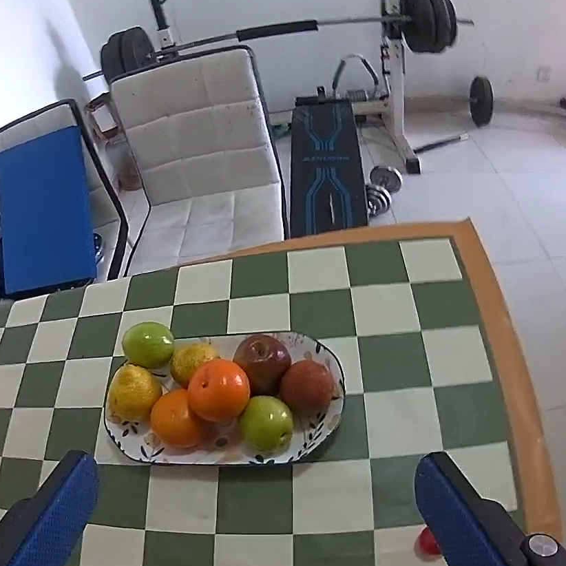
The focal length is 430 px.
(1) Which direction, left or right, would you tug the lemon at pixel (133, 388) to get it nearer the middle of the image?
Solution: right
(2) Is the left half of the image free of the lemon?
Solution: no
